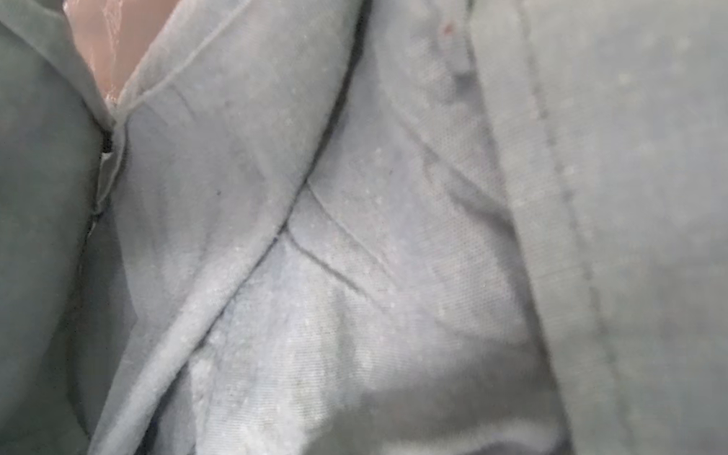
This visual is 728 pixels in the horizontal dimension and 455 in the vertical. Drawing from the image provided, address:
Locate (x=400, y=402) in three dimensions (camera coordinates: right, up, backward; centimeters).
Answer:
(0.6, -2.9, -8.8)

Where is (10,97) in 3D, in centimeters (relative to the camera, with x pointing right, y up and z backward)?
(-8.5, 2.9, -11.3)

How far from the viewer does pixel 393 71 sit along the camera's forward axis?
0.275ft

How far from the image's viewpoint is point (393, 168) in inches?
3.45

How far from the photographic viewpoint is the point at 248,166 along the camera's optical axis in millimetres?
106

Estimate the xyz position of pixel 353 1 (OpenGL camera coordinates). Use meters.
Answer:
(-0.002, 0.038, -0.087)

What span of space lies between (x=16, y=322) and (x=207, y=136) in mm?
73

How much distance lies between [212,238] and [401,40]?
64mm

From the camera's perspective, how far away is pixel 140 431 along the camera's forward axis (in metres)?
0.136

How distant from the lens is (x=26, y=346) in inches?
5.18

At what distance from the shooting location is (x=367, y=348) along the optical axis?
0.301ft

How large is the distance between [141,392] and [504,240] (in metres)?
0.107

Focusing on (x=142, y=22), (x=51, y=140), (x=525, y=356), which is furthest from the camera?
(x=142, y=22)

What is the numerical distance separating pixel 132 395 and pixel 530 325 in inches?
4.34

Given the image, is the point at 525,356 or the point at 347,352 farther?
the point at 347,352

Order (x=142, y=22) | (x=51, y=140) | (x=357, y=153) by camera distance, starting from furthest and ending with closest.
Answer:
1. (x=142, y=22)
2. (x=51, y=140)
3. (x=357, y=153)

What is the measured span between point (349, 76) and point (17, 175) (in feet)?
0.295

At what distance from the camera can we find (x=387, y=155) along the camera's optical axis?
0.289ft

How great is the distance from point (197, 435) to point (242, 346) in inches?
1.18

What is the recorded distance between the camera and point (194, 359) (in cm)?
12.9

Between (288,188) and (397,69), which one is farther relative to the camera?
(288,188)

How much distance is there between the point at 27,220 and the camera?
0.125 meters

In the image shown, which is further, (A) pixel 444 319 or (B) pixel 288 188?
(B) pixel 288 188
